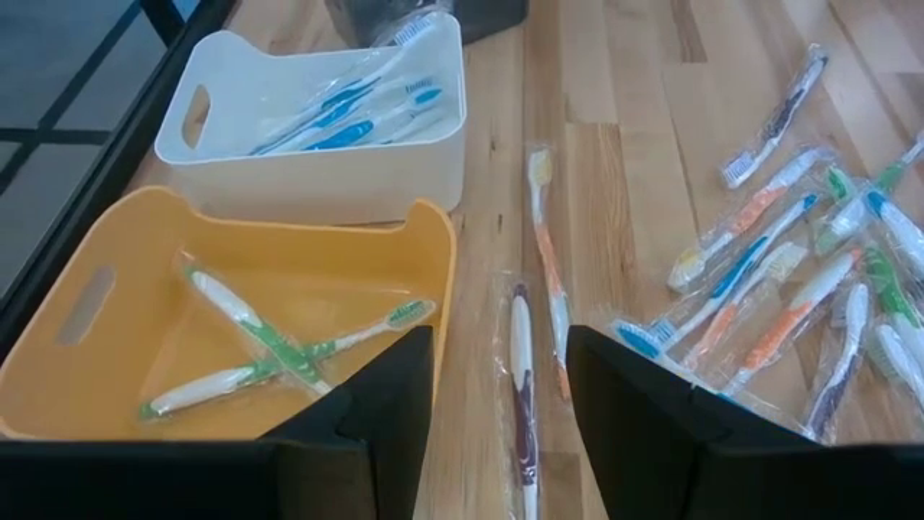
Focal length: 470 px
The gripper's remaining advance to be level with the white bin near x=351, y=185 is 20 centimeters.
To line the gripper up with the white bin near x=351, y=185, it should move 8 centimeters to the left and 0 centimeters up.
The remaining forward travel before the fingers are even with the orange bin near x=123, y=338 is 14 centimeters.
Measured sideways from the fingers, the position of the orange bin near x=123, y=338 is 21 centimeters to the left.
